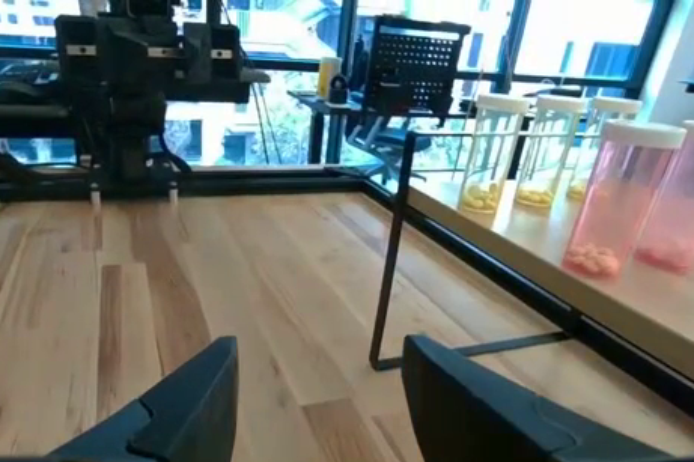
**Question:** sideways move needed to align with the pink bottle seen at (639, 148)?
A. 12.7 cm to the right
B. 12.7 cm to the left
**Answer:** A

**Question:** To aim at the pink bottle seen at (639, 148), must I shift up or down in what my camera sees?
A. up
B. down
**Answer:** A

**Question:** How much approach distance remains between the fingertips and the pink bottle seen at (639, 148)?
A. 77.6 cm
B. 19.2 cm
C. 9.6 cm
D. 38.6 cm
**Answer:** C

